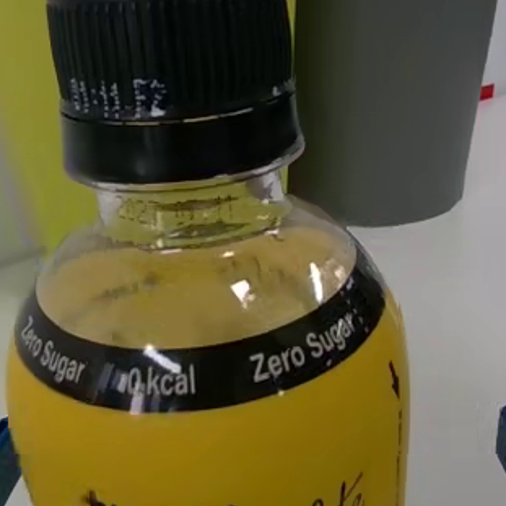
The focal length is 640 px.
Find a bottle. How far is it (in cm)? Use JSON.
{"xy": [210, 425], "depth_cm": 7.5}
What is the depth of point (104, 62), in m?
0.071
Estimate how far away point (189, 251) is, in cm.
8.2
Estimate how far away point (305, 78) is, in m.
0.464
